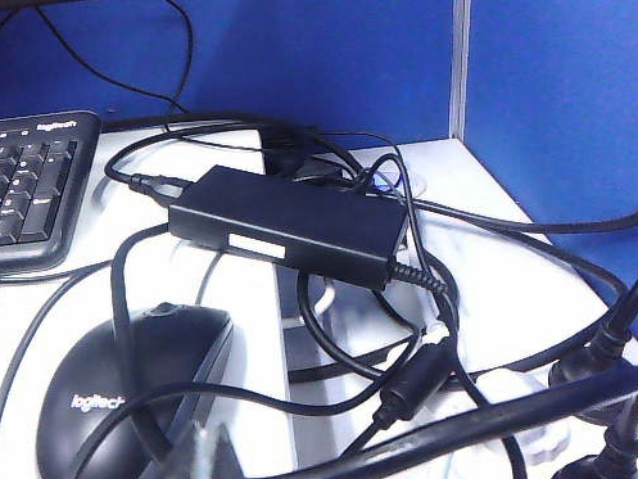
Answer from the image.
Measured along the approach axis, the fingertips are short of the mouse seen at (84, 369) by 90 millimeters.
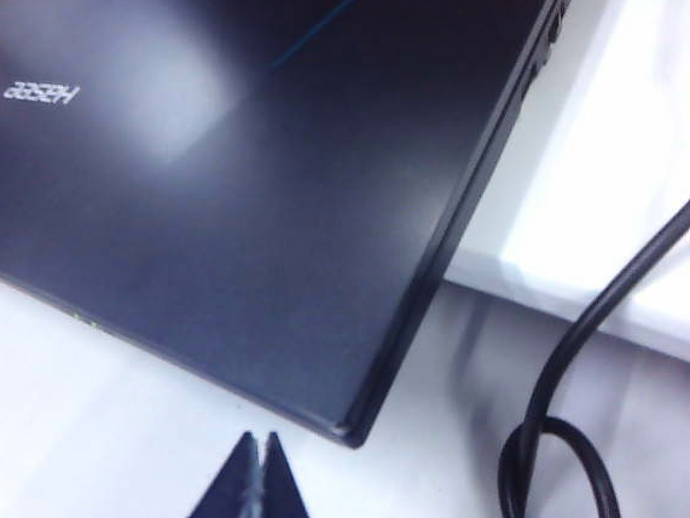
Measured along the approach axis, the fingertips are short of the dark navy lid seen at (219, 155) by 92 millimeters.
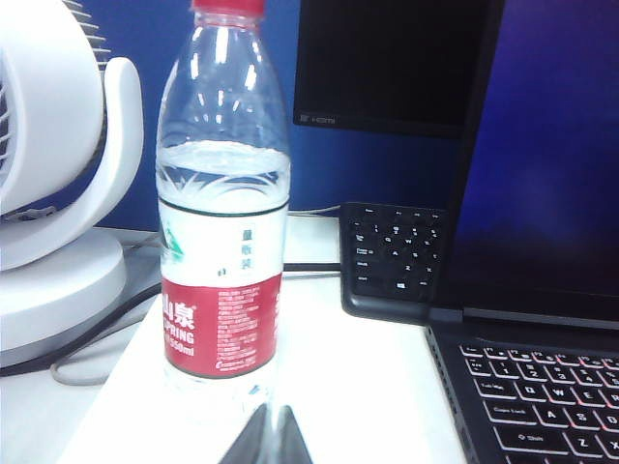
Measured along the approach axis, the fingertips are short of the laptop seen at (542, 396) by 122 millimeters.
